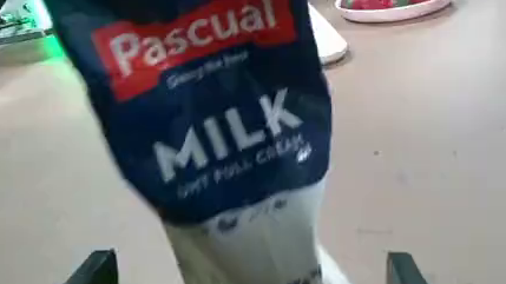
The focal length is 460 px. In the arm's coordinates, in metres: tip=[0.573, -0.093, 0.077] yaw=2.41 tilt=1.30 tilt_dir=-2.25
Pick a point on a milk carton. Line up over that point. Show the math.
Milk carton: pixel (221, 130)
Going straight down, the gripper lands: below the image
Offset right in the image: about 0.002 m
Offset up in the image: about -0.006 m (measured in the arm's xy plane; from this camera angle, the point appears above the landing spot)
Image right, in the arm's axes = (cos(yaw), sin(yaw)) = (cos(2.41), sin(2.41)) = (-0.744, 0.668)
Image up, in the arm's axes = (-sin(yaw), cos(yaw)) = (-0.668, -0.744)
Move = offset right * image right + offset up * image up = 0.002 * (-0.744, 0.668) + (-0.006) * (-0.668, -0.744) = (0.003, 0.006) m
New position = tip + move = (0.573, -0.093) + (0.003, 0.006) = (0.576, -0.087) m
Distance to move = sqrt(0.003^2 + 0.006^2) = 0.007 m
Lined up to begin with (within 0.02 m)? 0.007 < 0.02, so yes
